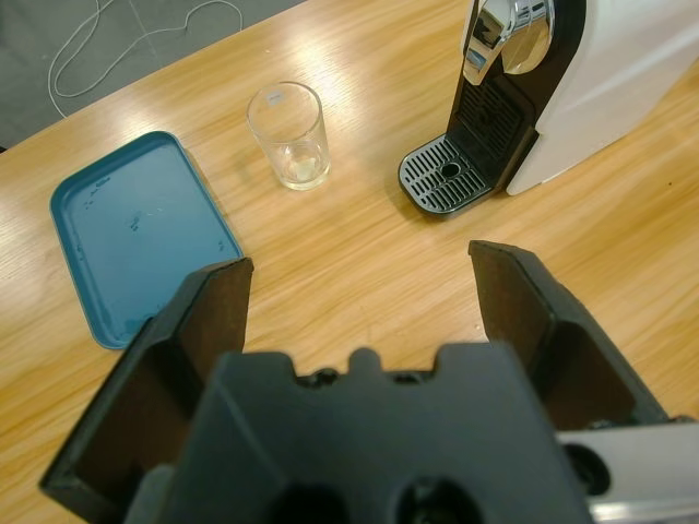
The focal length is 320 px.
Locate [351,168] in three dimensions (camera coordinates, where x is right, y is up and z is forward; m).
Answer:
(-0.007, 0.134, 0.379)

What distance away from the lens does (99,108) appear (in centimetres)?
43.1

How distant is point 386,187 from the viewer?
14.51 inches

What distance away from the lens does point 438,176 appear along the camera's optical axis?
34.1cm

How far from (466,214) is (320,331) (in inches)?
7.90

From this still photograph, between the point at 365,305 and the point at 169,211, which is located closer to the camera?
the point at 365,305

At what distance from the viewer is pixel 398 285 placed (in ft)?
1.095

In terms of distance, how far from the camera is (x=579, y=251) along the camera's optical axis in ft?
1.086

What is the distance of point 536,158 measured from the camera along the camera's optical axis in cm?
28.8

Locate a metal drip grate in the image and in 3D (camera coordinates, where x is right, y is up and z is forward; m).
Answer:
[446,182], at (0.093, 0.105, 0.338)

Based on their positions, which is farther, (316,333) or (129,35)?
(129,35)

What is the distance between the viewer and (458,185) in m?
0.337

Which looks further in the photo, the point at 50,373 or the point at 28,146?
the point at 28,146

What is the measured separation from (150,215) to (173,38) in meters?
1.716

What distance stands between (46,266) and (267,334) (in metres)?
0.278

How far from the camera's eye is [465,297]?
325mm

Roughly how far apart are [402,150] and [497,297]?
1.044ft

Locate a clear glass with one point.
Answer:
(287, 133)

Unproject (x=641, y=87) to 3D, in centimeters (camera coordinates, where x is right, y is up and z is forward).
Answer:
(24.1, 16.6, 26.6)
